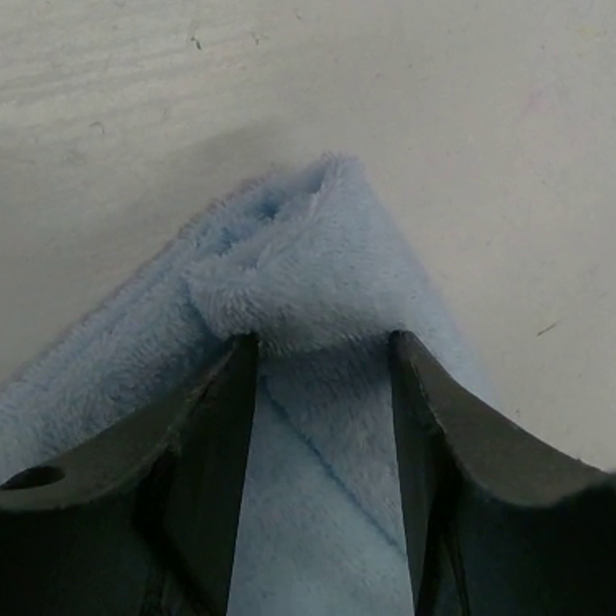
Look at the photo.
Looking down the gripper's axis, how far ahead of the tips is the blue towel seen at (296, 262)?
2.5 cm or so.
